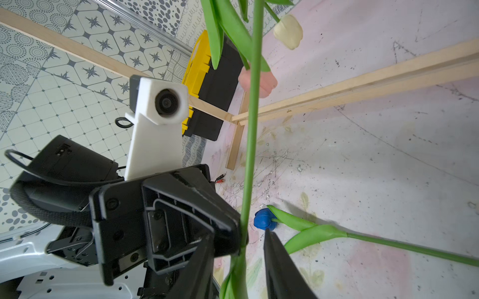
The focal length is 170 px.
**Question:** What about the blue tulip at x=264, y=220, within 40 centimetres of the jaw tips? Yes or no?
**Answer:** yes

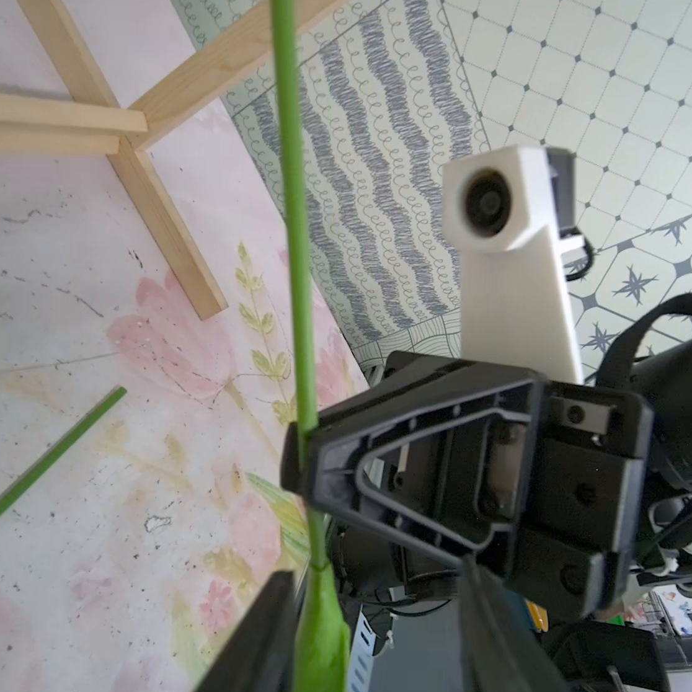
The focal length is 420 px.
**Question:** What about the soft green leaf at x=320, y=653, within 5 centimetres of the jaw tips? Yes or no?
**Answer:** yes

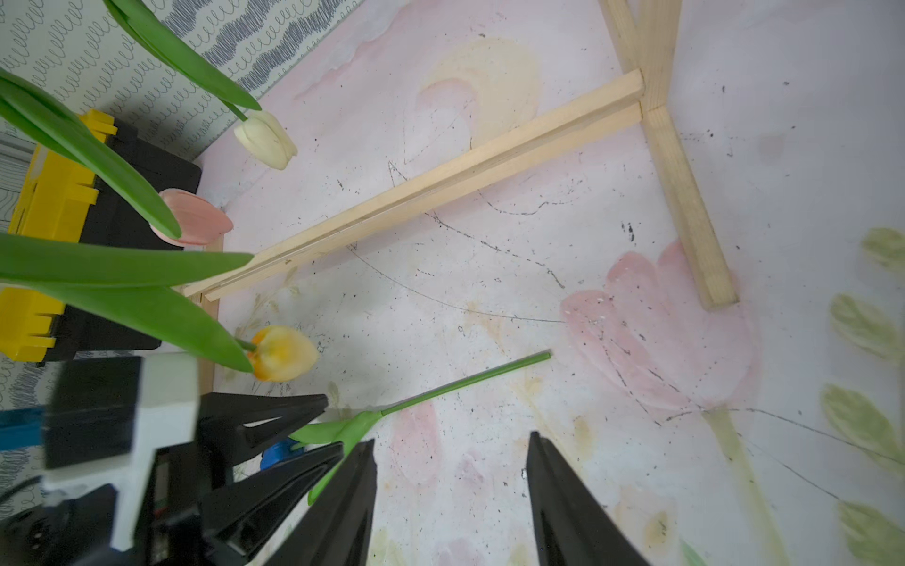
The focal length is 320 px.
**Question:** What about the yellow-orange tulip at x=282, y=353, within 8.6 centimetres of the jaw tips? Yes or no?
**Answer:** no

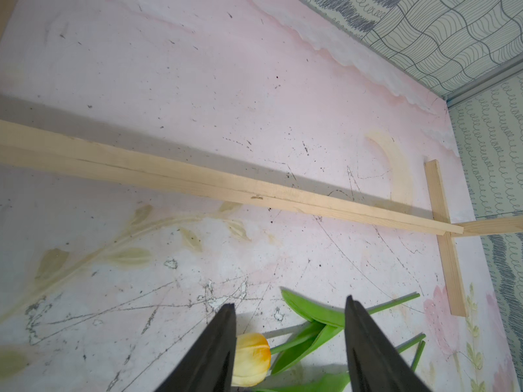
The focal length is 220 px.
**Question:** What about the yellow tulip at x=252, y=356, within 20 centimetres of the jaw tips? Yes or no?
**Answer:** yes

